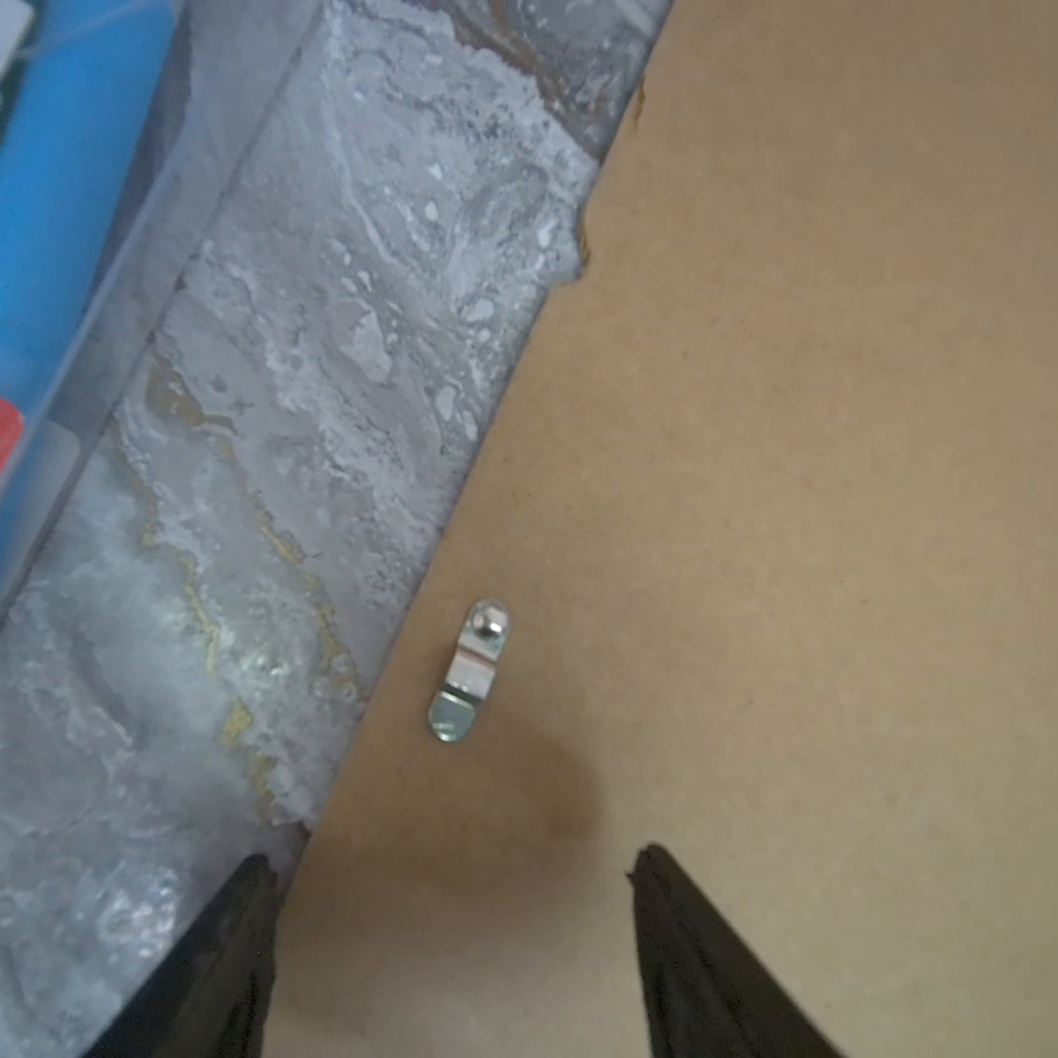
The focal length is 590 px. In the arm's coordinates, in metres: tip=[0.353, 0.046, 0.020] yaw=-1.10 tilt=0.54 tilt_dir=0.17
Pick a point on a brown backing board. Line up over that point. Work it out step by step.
Brown backing board: at (887, 523)
Where the gripper would land: (440, 854)
Gap right in the image ≈ 0.091 m
Gap up in the image ≈ 0.056 m
Image right, in the arm's axes = (cos(yaw), sin(yaw)) = (cos(-1.10), sin(-1.10)) = (0.454, -0.891)
Image up, in the arm's axes = (-sin(yaw), cos(yaw)) = (0.891, 0.454)
Move = gap right × image right + gap up × image up = 0.091 × (0.454, -0.891) + 0.056 × (0.891, 0.454) = (0.091, -0.056) m
Goal = tip + move = (0.353, 0.046) + (0.091, -0.056) = (0.444, -0.010) m
Length of the move = √(0.091² + (-0.056)²) = 0.107 m
Already lined up (within 0.02 m)? 0.107 ≥ 0.02, so no
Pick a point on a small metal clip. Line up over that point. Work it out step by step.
Small metal clip: at (481, 644)
Where the gripper would land: (440, 854)
Gap right in the image ≈ 0.007 m
Gap up in the image ≈ 0.035 m
Image right, in the arm's axes = (cos(yaw), sin(yaw)) = (cos(-1.10), sin(-1.10)) = (0.454, -0.891)
Image up, in the arm's axes = (-sin(yaw), cos(yaw)) = (0.891, 0.454)
Move = gap right × image right + gap up × image up = 0.007 × (0.454, -0.891) + 0.035 × (0.891, 0.454) = (0.034, 0.010) m
Goal = tip + move = (0.353, 0.046) + (0.034, 0.010) = (0.387, 0.056) m
Length of the move = √(0.034² + 0.010²) = 0.035 m
Already lined up (within 0.02 m)? 0.035 ≥ 0.02, so no
